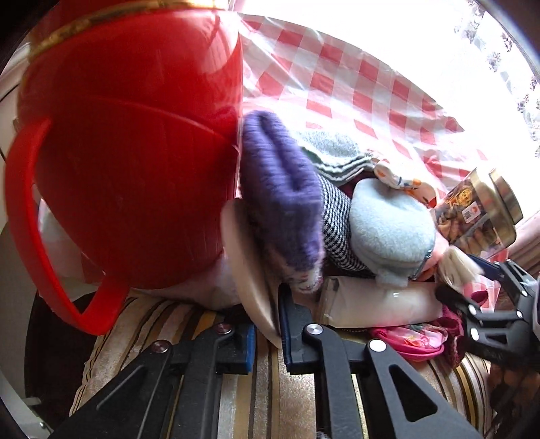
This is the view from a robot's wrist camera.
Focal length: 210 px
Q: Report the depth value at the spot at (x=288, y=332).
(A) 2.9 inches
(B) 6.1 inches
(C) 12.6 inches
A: A
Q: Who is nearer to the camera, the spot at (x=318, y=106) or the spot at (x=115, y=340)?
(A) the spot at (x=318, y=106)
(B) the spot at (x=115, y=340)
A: B
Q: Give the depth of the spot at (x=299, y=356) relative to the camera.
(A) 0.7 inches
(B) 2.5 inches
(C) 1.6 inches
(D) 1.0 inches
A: B
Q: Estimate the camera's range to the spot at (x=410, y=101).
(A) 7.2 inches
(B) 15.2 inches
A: B
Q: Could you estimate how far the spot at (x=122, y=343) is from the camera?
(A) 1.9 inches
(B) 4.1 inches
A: B
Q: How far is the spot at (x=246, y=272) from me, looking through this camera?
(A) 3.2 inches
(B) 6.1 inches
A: A
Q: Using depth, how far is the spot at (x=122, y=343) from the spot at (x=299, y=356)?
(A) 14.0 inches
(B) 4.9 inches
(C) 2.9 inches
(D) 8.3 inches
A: B
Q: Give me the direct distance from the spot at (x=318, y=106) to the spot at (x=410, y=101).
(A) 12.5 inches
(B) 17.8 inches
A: A
